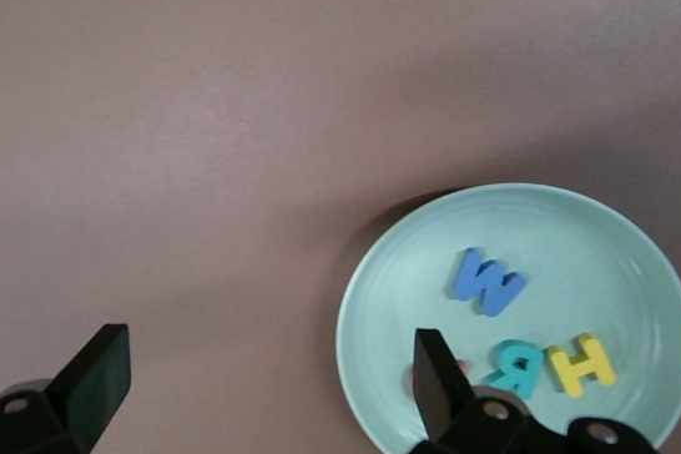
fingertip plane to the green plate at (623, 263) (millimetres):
117
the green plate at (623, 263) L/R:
right
